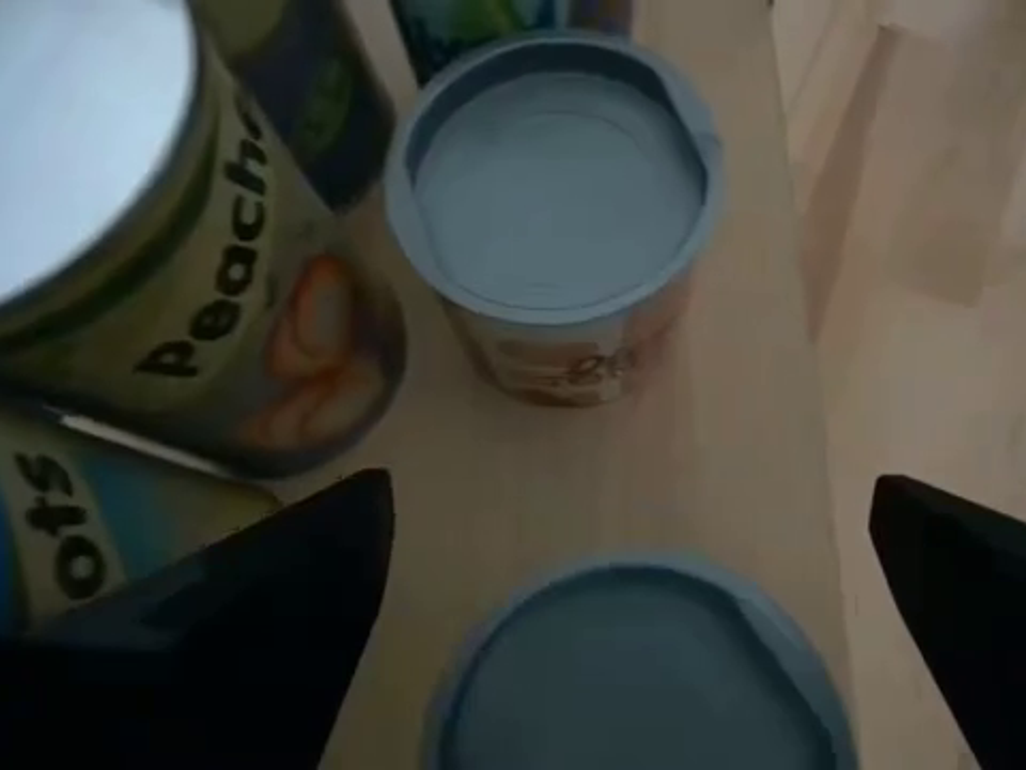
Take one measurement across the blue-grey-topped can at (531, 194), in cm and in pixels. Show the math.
Physical size ≈ 6.4 cm
Edge pixels: (406, 122), (687, 285)
Size in pixels = sqrt((687 - 406)^2 + (285 - 122)^2) = 325 px
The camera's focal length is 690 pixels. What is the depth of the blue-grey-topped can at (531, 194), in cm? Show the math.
Depth = focal length * physical size / size in pixels = 690 * 6.4 / 325 = 13.6 cm
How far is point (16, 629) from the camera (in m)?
0.076
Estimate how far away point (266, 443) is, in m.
0.144
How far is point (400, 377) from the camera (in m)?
0.177
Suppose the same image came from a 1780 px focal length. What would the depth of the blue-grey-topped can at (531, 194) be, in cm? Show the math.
Depth = focal length * physical size / size in pixels = 1780 * 6.4 / 325 = 35.1 cm
